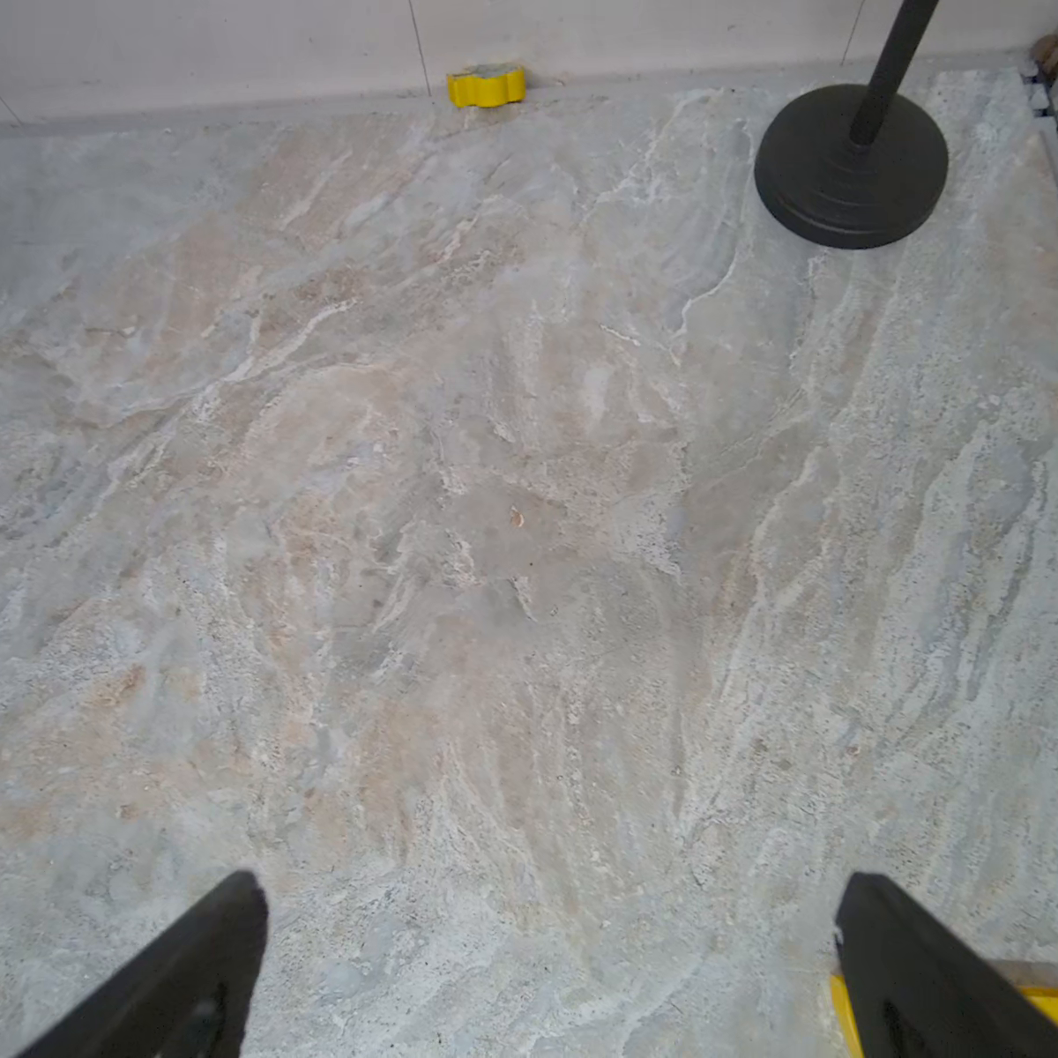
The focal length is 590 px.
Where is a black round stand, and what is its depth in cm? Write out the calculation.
Pixel: (850, 170)
Endpoints: (834, 85), (936, 201)
Size in pixels = sqrt((936 - 834)^2 + (201 - 85)^2) = 154 px
Physical size ≈ 10.3 cm
Distance = focal length * physical size / size in pixels = 590 * 10.3 / 154 = 39.5 cm
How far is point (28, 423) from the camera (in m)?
0.376
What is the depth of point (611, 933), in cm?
27.0
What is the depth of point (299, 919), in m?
0.279
